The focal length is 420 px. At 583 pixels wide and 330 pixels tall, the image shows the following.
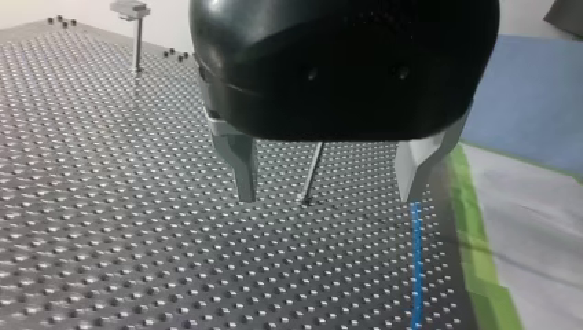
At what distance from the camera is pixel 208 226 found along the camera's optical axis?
431mm

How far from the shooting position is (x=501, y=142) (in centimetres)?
101.0

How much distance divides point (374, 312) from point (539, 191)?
498 mm

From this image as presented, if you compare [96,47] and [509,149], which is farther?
[509,149]

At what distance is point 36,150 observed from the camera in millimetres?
465

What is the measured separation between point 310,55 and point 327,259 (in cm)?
37.6

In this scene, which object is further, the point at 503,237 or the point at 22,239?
the point at 503,237

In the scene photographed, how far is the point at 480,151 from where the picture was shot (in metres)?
0.824

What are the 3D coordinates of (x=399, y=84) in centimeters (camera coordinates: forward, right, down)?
(8.1, 2.0, -1.8)

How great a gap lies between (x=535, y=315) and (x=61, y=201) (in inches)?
19.45

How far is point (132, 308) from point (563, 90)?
1140 millimetres

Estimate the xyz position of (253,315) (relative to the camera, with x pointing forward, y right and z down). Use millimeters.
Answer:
(350, -36, 115)

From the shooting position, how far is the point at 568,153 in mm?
978

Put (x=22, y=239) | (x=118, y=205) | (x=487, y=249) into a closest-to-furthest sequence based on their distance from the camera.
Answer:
(x=22, y=239)
(x=118, y=205)
(x=487, y=249)

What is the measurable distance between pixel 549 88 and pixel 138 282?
1.109m

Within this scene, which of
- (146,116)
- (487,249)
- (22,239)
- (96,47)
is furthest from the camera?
(96,47)

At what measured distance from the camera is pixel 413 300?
1.355 ft

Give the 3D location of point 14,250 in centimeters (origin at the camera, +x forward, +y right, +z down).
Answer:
(34.3, -23.1, 6.0)

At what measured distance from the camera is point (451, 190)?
644 mm

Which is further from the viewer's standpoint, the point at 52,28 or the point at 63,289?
the point at 52,28

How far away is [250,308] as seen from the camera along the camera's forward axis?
35.6cm

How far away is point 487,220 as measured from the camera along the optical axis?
592mm
